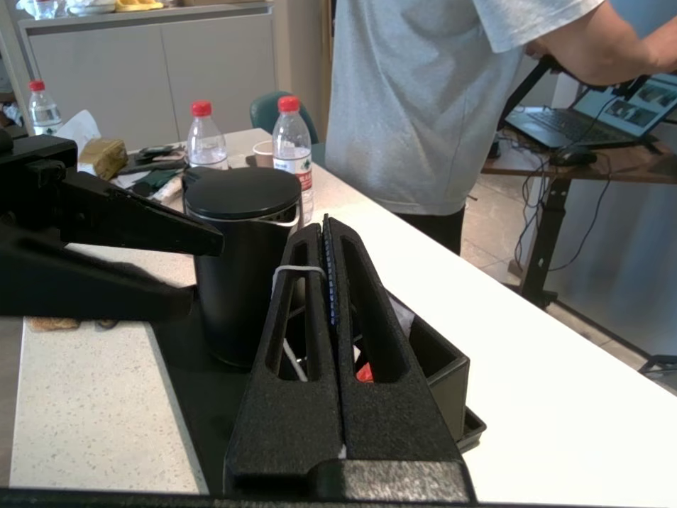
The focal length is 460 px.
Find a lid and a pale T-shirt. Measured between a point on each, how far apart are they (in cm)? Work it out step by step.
Lid: pixel (247, 193), depth ~ 45.0 cm
Pale T-shirt: pixel (427, 49), depth ~ 78.3 cm
Offset in the image plane ~ 40.6 cm
Depth offset = 78.3 - 45.0 = 33.3 cm
Distance = sqrt(offset in the image plane**2 + depth offset**2) = sqrt(40.6**2 + 33.3**2) = 52.5 cm
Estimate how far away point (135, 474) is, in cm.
40.8
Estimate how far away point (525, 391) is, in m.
0.45
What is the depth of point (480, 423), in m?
0.40
